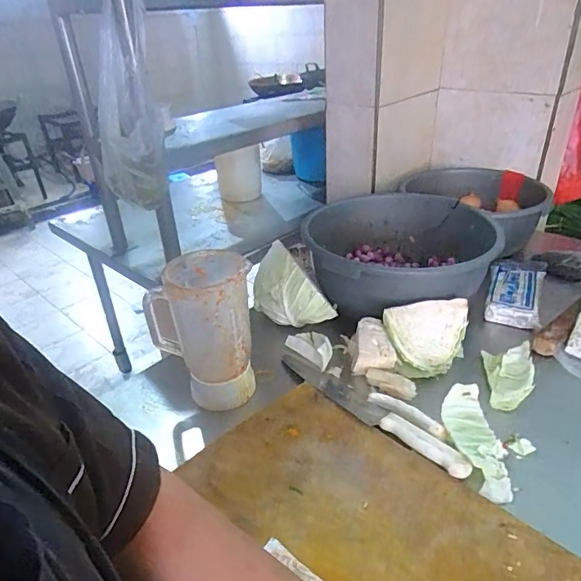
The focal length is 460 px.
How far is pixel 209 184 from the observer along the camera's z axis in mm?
1527

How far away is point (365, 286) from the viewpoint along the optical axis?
0.78m

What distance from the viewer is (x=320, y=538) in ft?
1.65

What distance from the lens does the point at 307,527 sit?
0.52 metres

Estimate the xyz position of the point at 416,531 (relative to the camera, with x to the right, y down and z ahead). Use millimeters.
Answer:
(139, 266, 505)

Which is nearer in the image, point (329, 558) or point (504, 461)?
point (329, 558)

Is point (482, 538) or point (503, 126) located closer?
point (482, 538)

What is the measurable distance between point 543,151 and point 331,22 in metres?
0.61

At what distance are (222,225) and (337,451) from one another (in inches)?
32.92

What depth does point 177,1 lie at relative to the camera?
881 millimetres

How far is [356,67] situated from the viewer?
1.00 m

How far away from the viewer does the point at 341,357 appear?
2.640ft

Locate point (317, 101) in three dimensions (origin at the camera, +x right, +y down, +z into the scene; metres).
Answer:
(0.075, -0.529, 1.285)

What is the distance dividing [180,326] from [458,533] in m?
0.43

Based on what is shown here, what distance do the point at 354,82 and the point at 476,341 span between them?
619 millimetres

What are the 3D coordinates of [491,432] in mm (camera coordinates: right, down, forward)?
(278, 196, 633)

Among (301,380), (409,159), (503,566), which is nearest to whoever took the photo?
(503,566)

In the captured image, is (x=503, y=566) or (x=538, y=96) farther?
(x=538, y=96)

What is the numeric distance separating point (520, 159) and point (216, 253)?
885mm

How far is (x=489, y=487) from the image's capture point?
564mm

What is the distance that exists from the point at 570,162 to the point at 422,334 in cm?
82.5

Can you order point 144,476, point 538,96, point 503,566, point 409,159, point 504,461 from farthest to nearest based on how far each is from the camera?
point 409,159, point 538,96, point 504,461, point 503,566, point 144,476

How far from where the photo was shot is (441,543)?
49.3 cm
